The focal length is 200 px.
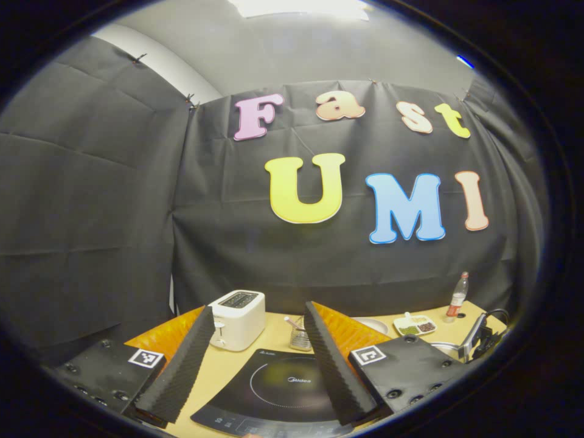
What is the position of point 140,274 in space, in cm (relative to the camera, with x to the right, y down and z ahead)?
(-62.2, 26.9, 60.3)

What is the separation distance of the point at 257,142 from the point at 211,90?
78.75 inches

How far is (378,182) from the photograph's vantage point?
0.77 m

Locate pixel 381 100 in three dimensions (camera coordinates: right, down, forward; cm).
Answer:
(56.1, -75.6, 82.7)

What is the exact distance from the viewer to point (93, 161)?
1.348ft

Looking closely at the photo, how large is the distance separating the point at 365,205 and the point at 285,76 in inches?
93.29

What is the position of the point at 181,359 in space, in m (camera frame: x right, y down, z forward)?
(-0.049, 0.080, 0.060)

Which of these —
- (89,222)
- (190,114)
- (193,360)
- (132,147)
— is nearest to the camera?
(193,360)

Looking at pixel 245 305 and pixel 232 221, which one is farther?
pixel 232 221

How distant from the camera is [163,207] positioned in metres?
0.80

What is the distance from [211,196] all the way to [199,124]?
0.62m

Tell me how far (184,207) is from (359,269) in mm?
881

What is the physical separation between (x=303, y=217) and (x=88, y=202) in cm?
86.0

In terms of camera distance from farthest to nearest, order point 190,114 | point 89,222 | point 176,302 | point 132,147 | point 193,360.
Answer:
1. point 190,114
2. point 176,302
3. point 132,147
4. point 89,222
5. point 193,360

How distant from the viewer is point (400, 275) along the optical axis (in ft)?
2.30

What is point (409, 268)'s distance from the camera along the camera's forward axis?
0.70m

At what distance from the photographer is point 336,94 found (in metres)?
0.90

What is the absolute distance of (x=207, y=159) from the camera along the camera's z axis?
94.8cm

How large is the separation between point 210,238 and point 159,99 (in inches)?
39.59

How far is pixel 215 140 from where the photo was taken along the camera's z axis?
973 mm

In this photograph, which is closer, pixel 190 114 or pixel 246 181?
pixel 246 181

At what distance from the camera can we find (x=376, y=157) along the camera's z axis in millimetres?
788

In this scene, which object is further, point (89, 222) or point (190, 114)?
point (190, 114)
